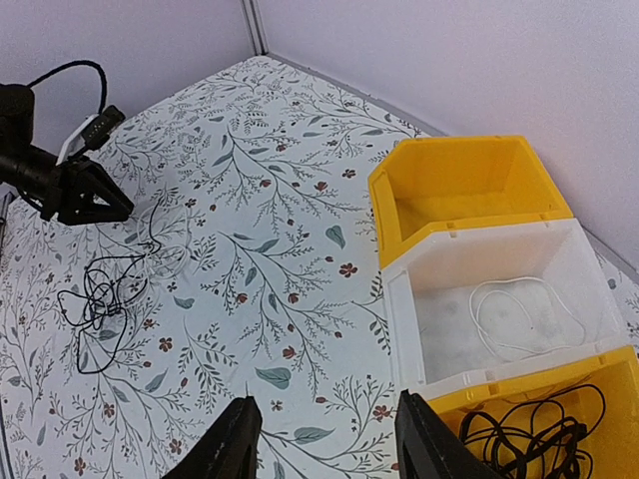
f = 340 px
what's the forward distance to the floral cloth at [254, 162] from the fingertips along the approach axis Around 15.9 inches.
Would the gripper have to move left or right to meet the floral cloth? Left.
What's the straight-line gap from fingertip to the yellow bin at [433, 185]? Around 12.4 inches.
gap between jaw tips and the white bin at [442, 356]? Around 8.1 inches.
